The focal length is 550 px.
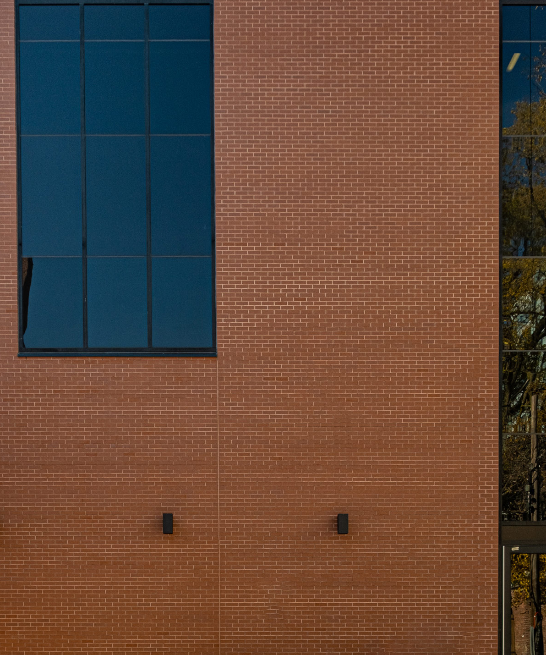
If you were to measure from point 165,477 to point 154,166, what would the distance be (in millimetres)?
5335

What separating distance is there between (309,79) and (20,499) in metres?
8.72

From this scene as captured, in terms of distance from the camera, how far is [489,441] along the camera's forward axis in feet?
31.4

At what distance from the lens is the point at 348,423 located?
952 centimetres

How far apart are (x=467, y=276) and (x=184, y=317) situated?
496 centimetres

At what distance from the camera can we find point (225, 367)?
9442mm

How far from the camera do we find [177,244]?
31.1 ft

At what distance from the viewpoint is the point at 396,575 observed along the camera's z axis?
374 inches

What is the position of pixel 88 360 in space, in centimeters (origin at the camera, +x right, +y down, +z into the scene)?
(-314, 56, 944)

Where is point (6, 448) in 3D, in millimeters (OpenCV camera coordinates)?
(-4548, 2055, 9500)

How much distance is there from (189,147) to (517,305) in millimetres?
6352

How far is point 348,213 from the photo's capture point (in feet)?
31.1

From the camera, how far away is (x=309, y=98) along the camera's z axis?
30.8 feet

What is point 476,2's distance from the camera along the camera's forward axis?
30.4 feet

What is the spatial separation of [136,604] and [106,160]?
755cm

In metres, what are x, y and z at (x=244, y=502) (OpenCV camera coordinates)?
(-0.48, 2.96, 9.46)

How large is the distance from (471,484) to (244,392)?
166 inches

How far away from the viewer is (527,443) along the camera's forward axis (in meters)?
9.66
